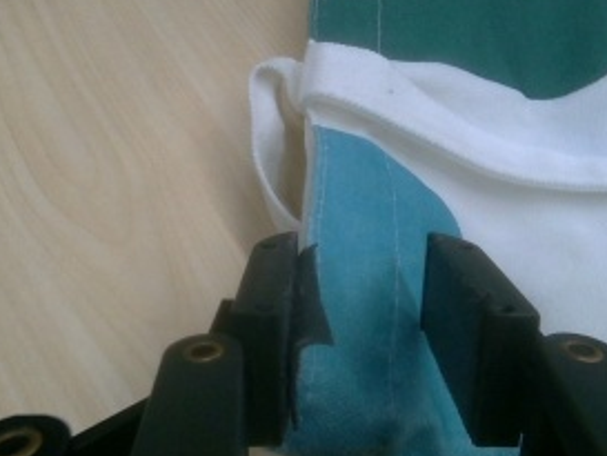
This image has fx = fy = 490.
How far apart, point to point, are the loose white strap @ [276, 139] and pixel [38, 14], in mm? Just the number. 101
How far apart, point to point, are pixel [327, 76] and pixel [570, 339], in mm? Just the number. 114
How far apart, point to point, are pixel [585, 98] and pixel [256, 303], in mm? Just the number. 165
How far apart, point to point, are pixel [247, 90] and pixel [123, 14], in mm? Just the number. 57
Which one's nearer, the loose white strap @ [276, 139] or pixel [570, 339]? pixel [570, 339]
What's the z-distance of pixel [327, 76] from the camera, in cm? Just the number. 15.7
